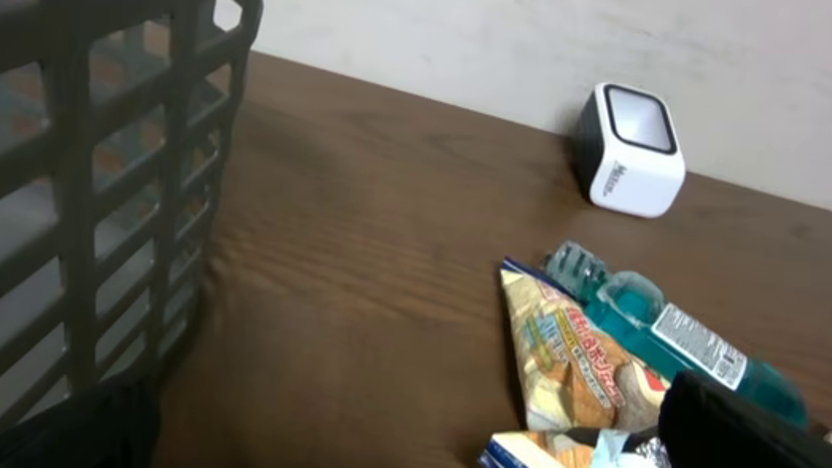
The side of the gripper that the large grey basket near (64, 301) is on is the left.
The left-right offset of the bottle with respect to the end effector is 16 cm right.
